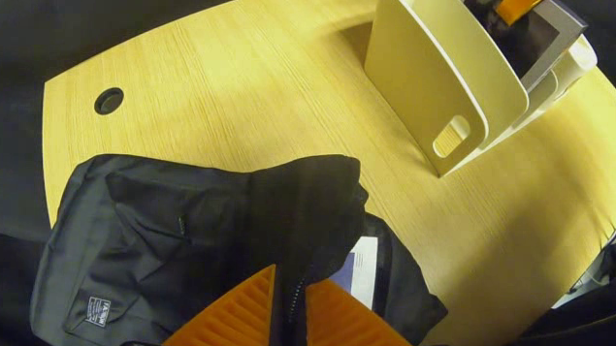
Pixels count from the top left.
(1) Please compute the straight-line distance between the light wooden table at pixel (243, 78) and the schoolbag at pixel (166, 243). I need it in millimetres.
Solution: 289 mm
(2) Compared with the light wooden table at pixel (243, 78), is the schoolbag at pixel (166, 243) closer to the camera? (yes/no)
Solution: Yes
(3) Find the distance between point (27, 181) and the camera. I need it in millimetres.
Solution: 456 mm
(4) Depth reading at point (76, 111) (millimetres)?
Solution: 405 mm
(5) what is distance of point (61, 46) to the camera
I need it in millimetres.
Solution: 363 mm
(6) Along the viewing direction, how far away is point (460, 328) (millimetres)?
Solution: 302 mm
